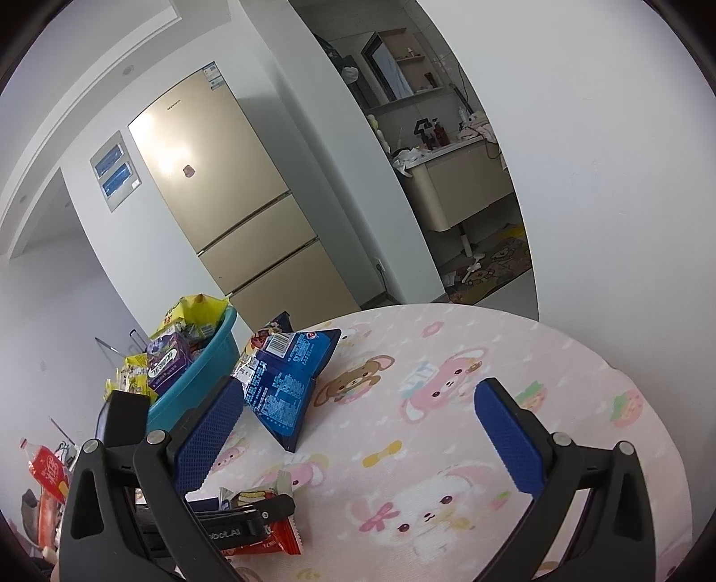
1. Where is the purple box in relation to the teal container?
In the teal container
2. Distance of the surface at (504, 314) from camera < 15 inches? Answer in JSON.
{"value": true}
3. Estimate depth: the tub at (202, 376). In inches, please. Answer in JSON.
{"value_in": 12.3}
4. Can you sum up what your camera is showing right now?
A gripper with two blue-padded jaws is over a table with a pink cartoon-animal cover, with snack packets and a teal tub on it, and a fridge and a washroom sink area behind.
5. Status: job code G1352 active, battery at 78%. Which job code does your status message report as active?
The active job code is G1352.
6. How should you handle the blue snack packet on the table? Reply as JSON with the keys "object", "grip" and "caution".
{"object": "blue snack packet", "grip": "close the jaws gently on the packet", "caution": "avoid squeezing hard, as the packet could burst or its contents could be crushed"}
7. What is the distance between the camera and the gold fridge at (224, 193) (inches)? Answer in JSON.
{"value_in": 40.8}
